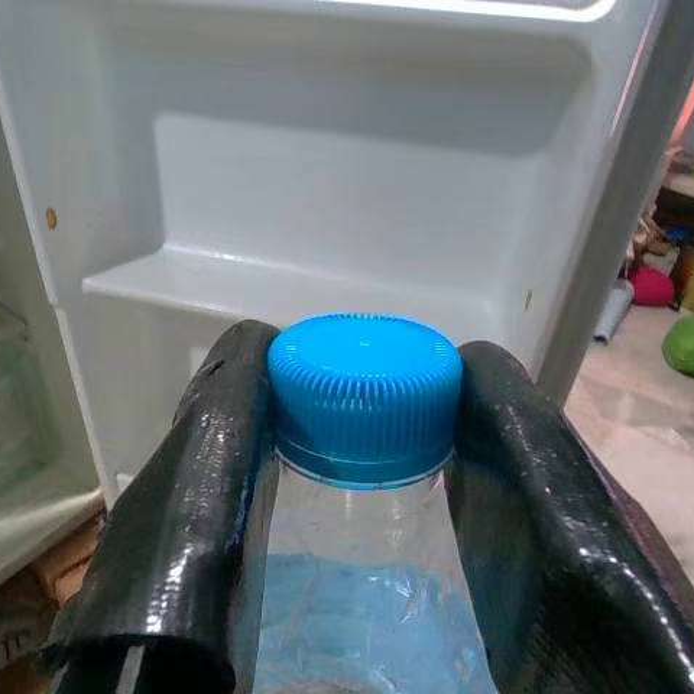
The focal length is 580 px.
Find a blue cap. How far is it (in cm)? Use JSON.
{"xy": [366, 386], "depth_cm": 7.7}
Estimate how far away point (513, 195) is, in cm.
36.9
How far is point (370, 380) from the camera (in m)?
0.078
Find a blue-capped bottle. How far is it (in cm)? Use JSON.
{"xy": [366, 603], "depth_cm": 10.3}
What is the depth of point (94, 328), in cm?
47.6
